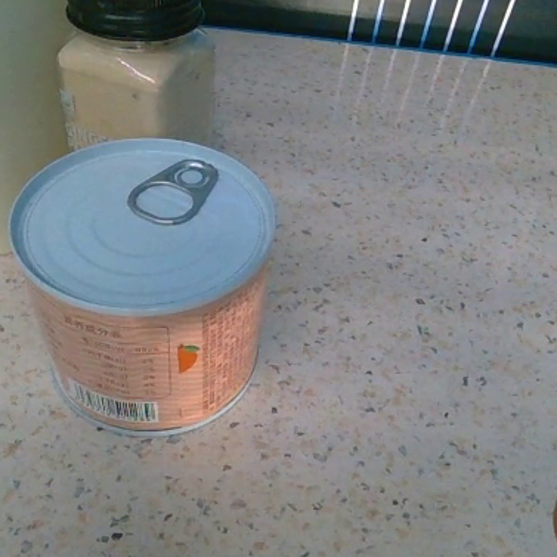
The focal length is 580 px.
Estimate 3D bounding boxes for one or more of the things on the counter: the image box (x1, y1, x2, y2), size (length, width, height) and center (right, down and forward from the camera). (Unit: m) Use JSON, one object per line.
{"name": "orange tin can", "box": [10, 139, 275, 436], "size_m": [0.071, 0.071, 0.062], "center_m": [-0.040, 0.005, 0.185]}

